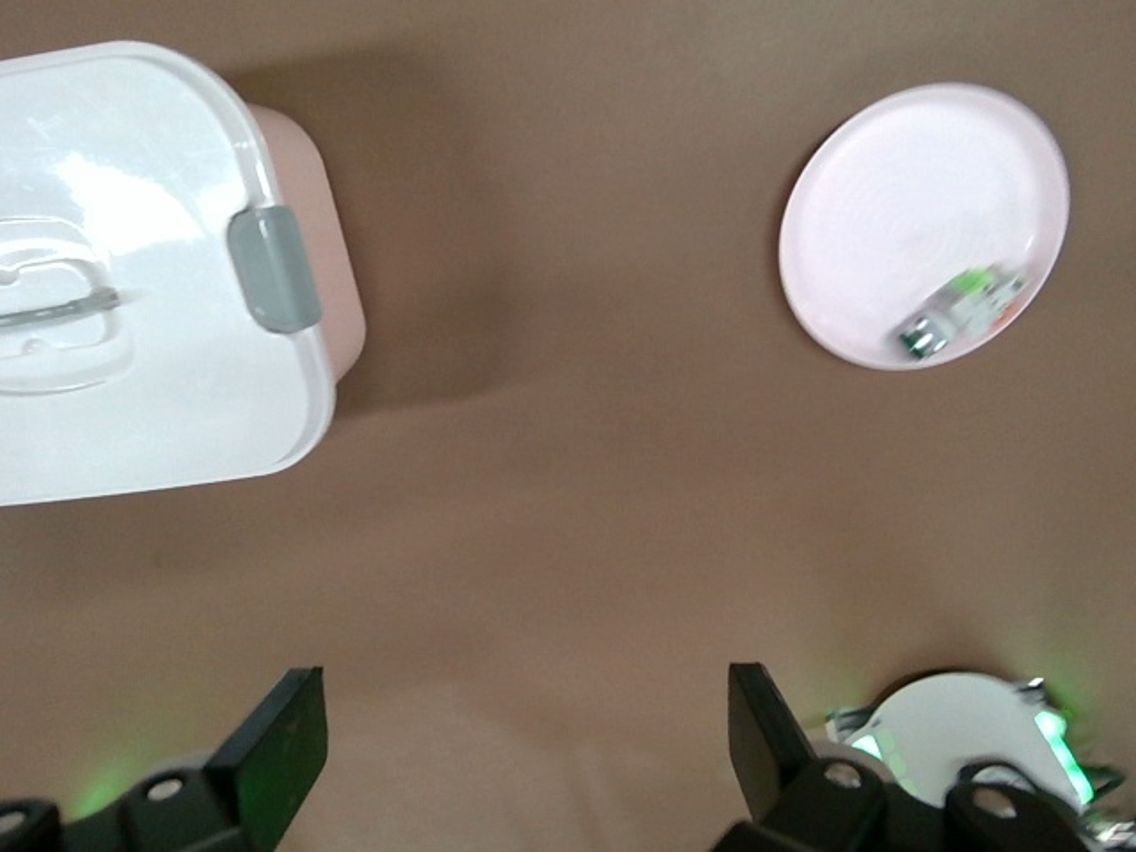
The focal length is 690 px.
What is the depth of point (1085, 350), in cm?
49.7
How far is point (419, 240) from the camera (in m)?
0.51
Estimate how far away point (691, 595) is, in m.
0.61
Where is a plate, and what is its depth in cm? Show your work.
Pixel: (941, 181)
Opposite edges: (832, 134), (1014, 316)
Size in the image = sqrt((1014 - 832)^2 + (316 - 134)^2) = 257 px
Physical size: about 17.8 cm
Depth = focal length * physical size / size in the image = 690 * 17.8 / 257 = 47.8 cm
